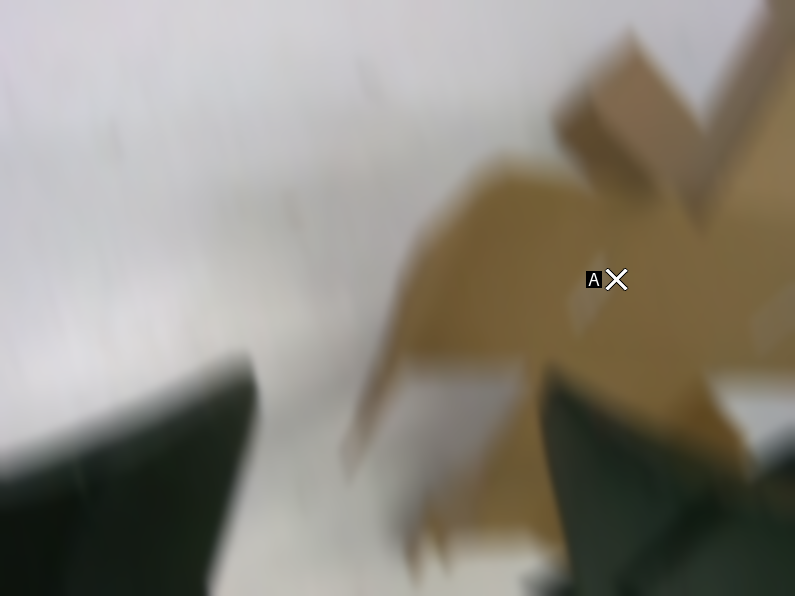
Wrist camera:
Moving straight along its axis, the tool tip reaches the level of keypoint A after 0.06 metres.
